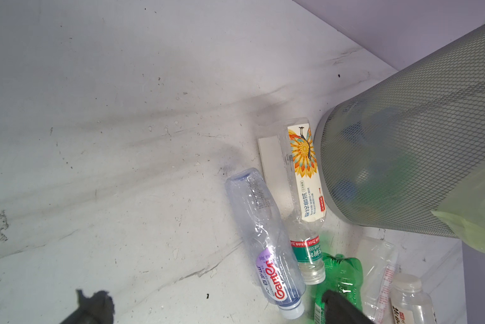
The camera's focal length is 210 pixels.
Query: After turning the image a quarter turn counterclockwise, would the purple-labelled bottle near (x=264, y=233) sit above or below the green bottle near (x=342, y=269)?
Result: Below
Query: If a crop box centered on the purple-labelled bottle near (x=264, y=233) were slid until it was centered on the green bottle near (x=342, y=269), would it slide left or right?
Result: Right
